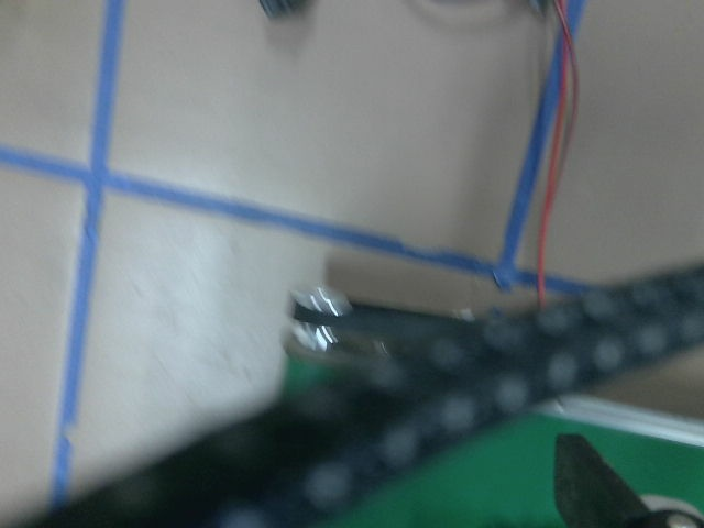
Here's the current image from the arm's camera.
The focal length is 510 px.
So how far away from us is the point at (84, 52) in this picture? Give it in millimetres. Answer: 275 mm
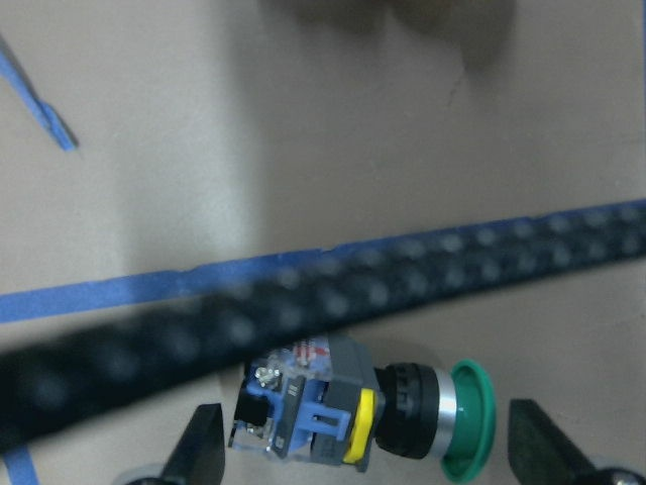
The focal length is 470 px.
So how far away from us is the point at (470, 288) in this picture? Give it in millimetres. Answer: 168 mm
